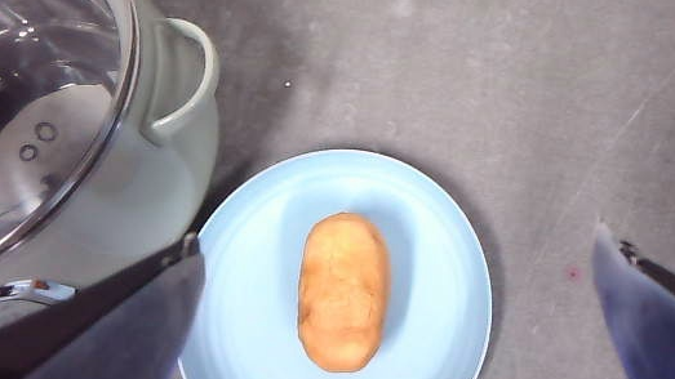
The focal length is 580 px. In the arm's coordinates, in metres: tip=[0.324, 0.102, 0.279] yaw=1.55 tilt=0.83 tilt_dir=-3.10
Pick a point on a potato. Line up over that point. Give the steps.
Potato: pixel (343, 276)
Going straight down, the gripper lands at: (422, 364)
Error right in the picture ≈ -0.044 m
Error up in the picture ≈ 0.042 m
Picture right, in the arm's axes = (cos(yaw), sin(yaw)) = (cos(1.55), sin(1.55)) = (0.021, 1.000)
Picture up, in the arm's axes = (-sin(yaw), cos(yaw)) = (-1.000, 0.021)
Move = error right × picture right + error up × picture up = -0.044 × (0.021, 1.000) + 0.042 × (-1.000, 0.021) = (-0.043, -0.043) m
Target = tip + move = (0.324, 0.102) + (-0.043, -0.043) = (0.281, 0.059) m
Distance to move = √((-0.043)² + (-0.043)²) = 0.061 m
Lined up before the move (within 0.02 m)? 0.061 ≥ 0.02, so no
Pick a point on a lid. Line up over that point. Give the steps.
Lid: pixel (53, 4)
Going straight down, the gripper lands at: (422, 364)
Error right in the picture ≈ -0.248 m
Error up in the picture ≈ 0.221 m
Picture right, in the arm's axes = (cos(yaw), sin(yaw)) = (cos(1.55), sin(1.55)) = (0.021, 1.000)
Picture up, in the arm's axes = (-sin(yaw), cos(yaw)) = (-1.000, 0.021)
Move = error right × picture right + error up × picture up = -0.248 × (0.021, 1.000) + 0.221 × (-1.000, 0.021) = (-0.226, -0.243) m
Target = tip + move = (0.324, 0.102) + (-0.226, -0.243) = (0.098, -0.141) m
Distance to move = √((-0.226)² + (-0.243)²) = 0.332 m
Lined up before the move (within 0.02 m)? 0.332 ≥ 0.02, so no
